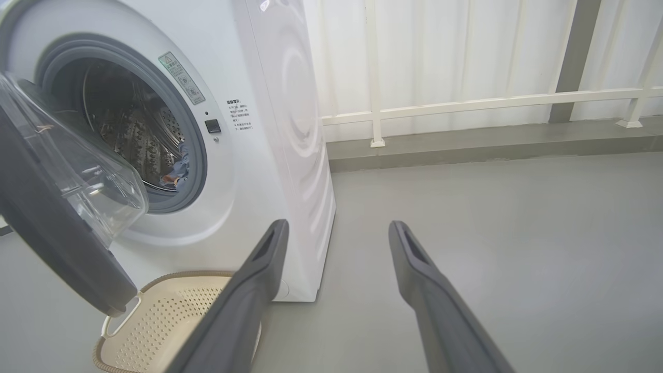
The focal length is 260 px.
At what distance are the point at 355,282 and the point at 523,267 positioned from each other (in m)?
0.44

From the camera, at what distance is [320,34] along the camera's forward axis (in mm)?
1178

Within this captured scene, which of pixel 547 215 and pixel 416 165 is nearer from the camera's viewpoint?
pixel 547 215

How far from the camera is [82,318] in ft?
2.38

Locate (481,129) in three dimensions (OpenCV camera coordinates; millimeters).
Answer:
(793, -405, 1317)

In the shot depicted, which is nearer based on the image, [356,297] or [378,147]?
[356,297]

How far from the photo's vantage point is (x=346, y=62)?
1.22 metres

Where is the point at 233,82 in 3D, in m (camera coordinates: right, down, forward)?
(-0.140, -0.180, 0.369)

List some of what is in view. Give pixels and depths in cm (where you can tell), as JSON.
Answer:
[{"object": "white railing", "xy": [465, 104], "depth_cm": 120.0}, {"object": "basket", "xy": [171, 320], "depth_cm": 64.2}, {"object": "door", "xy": [52, 223]}]

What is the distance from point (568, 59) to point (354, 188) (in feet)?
3.51

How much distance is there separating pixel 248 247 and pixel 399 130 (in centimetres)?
111.4

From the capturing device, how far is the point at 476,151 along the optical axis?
1153 mm

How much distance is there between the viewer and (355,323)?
594mm

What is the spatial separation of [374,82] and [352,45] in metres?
0.20

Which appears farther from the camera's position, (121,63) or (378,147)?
(378,147)

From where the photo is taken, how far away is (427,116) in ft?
4.35

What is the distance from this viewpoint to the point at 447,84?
3.942ft

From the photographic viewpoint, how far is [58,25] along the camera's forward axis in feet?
1.21
